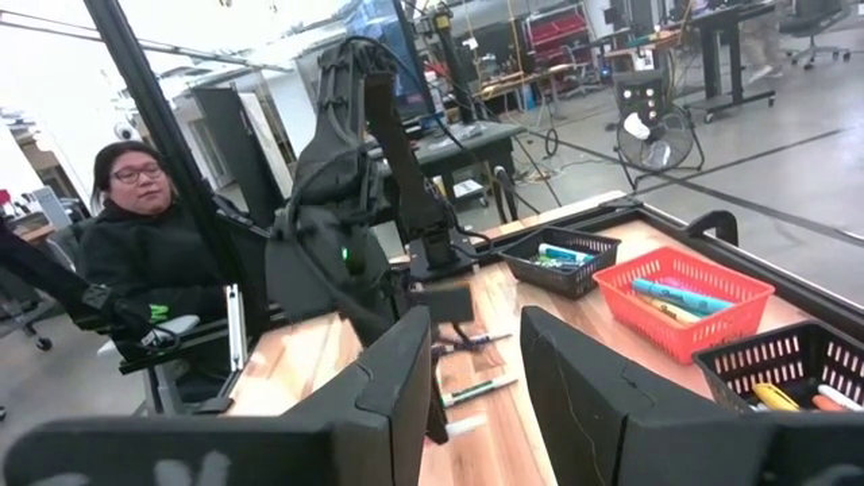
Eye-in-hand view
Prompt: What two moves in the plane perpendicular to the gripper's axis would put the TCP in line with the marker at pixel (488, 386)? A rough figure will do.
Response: Right by 5 centimetres, down by 27 centimetres.

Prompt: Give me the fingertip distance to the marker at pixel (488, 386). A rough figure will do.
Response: 41 centimetres.

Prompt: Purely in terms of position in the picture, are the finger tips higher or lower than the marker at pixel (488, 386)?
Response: Higher.

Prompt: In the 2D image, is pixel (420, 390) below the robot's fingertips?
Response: Yes.

